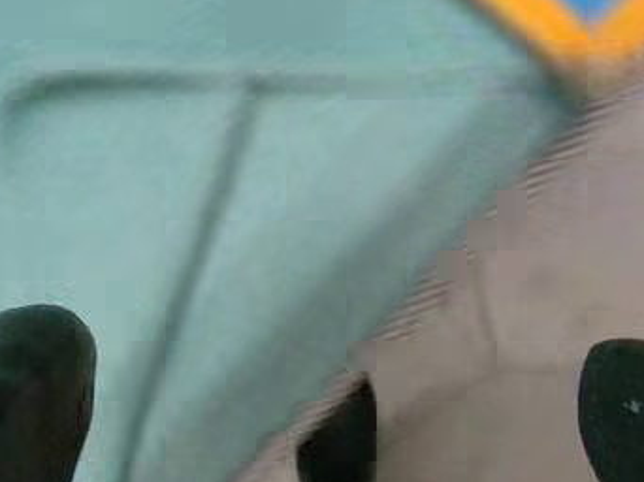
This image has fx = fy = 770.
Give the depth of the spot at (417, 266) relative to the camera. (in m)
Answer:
0.223 metres
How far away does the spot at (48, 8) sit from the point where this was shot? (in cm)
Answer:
20.2 centimetres
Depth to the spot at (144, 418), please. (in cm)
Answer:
20.1 centimetres
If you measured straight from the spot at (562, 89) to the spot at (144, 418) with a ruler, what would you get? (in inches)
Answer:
5.5 inches
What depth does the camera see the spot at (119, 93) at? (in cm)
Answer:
20.0 centimetres
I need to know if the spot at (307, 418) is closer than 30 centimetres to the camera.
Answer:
yes
